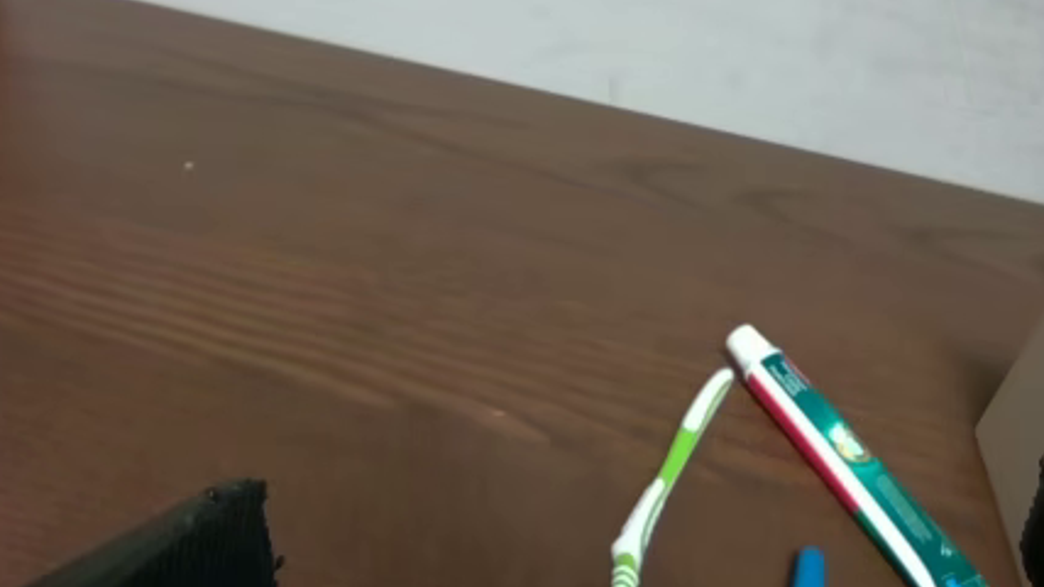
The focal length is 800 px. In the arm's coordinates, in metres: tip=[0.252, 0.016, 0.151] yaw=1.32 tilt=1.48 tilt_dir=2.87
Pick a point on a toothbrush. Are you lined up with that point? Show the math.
Toothbrush: pixel (632, 546)
Where the gripper would land if lowered straight down: below the picture
Error right in the picture ≈ 0.034 m
Error up in the picture ≈ 0.116 m
Picture right, in the arm's axes = (cos(yaw), sin(yaw)) = (cos(1.32), sin(1.32)) = (0.248, 0.969)
Picture up, in the arm's axes = (-sin(yaw), cos(yaw)) = (-0.969, 0.248)
Move = error right × picture right + error up × picture up = 0.034 × (0.248, 0.969) + 0.116 × (-0.969, 0.248) = (-0.104, 0.062) m
New position = tip + move = (0.252, 0.016) + (-0.104, 0.062) = (0.148, 0.078) m
Distance to move = √((-0.104)² + 0.062²) = 0.121 m
Lined up (within 0.02 m)? 0.121 ≥ 0.02, so no
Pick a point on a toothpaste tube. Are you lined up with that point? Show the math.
Toothpaste tube: pixel (908, 536)
Where the gripper would land if lowered straight down: below the picture
Error right in the picture ≈ 0.138 m
Error up in the picture ≈ 0.133 m
Picture right, in the arm's axes = (cos(yaw), sin(yaw)) = (cos(1.32), sin(1.32)) = (0.248, 0.969)
Picture up, in the arm's axes = (-sin(yaw), cos(yaw)) = (-0.969, 0.248)
Move = error right × picture right + error up × picture up = 0.138 × (0.248, 0.969) + 0.133 × (-0.969, 0.248) = (-0.095, 0.167) m
New position = tip + move = (0.252, 0.016) + (-0.095, 0.167) = (0.157, 0.183) m
Distance to move = √((-0.095)² + 0.167²) = 0.192 m
Lined up (within 0.02 m)? 0.192 ≥ 0.02, so no
